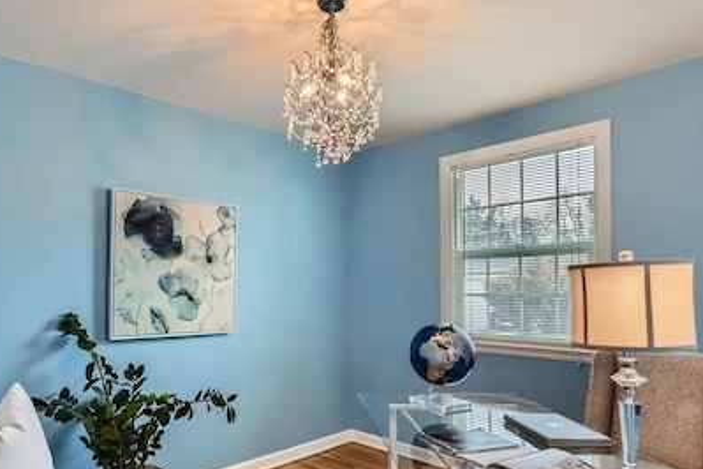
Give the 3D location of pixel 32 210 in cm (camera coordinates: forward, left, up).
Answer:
(219, 161, 12)

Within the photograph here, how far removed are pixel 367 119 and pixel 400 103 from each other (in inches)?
42.2

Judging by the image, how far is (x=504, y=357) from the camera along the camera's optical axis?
3173 mm

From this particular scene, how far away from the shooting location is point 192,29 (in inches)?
82.9

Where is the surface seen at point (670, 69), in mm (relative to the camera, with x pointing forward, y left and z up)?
(2800, -1591, 814)

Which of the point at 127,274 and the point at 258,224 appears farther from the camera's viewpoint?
the point at 258,224

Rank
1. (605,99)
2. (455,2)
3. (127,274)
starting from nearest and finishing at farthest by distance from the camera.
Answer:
(455,2), (127,274), (605,99)

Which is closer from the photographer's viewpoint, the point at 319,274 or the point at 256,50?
the point at 256,50

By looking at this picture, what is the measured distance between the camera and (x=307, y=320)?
142 inches

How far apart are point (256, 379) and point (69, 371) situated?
1255mm

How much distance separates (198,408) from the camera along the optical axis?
2772 mm

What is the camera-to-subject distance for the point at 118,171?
2562mm

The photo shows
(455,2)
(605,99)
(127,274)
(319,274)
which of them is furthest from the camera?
(319,274)

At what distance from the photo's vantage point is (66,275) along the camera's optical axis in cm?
228

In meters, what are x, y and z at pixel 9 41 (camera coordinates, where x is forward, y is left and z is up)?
(2.07, 1.57, 0.88)

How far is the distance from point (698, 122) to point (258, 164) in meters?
2.44

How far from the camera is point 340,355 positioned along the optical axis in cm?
385

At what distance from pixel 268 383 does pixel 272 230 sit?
3.61 feet

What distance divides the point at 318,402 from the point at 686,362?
2295 mm

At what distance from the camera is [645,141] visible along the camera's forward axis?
2.83 meters

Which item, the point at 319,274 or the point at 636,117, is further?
the point at 319,274

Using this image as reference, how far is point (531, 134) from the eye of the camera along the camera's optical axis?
3.23m

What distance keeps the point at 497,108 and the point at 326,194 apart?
53.2 inches
